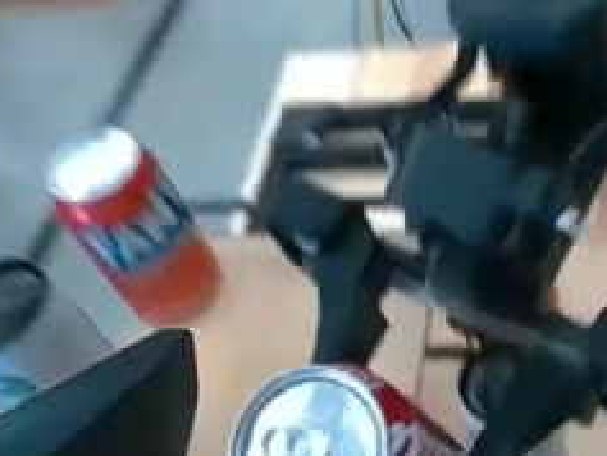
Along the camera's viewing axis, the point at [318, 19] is 2.47 m out.
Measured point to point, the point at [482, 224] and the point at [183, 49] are 2.39 m apart.
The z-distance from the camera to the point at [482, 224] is 0.29 m.
